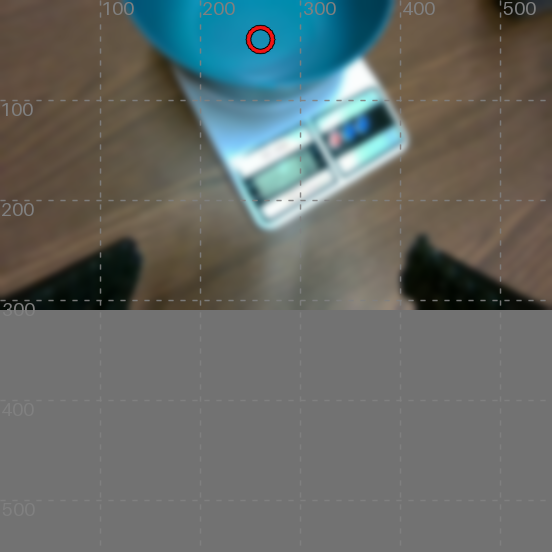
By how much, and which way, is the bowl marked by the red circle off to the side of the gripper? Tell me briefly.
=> Around 1.3 cm to the left.
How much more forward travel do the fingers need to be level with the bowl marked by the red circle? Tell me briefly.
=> Estimated 17.4 cm.
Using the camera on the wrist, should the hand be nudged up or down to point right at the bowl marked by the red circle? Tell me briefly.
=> Camera frame says up.
